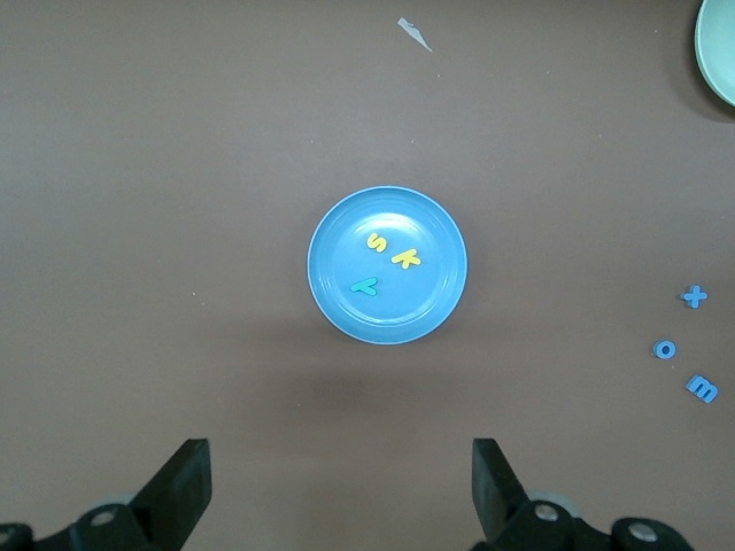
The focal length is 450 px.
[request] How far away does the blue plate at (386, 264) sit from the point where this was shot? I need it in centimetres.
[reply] I'd estimate 56.9 cm.
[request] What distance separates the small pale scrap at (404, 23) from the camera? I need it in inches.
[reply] 21.3 in or so.
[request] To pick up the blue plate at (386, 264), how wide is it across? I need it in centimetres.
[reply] It measures about 19.7 cm.
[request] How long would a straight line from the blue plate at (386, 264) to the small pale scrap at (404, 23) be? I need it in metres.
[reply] approx 0.296 m
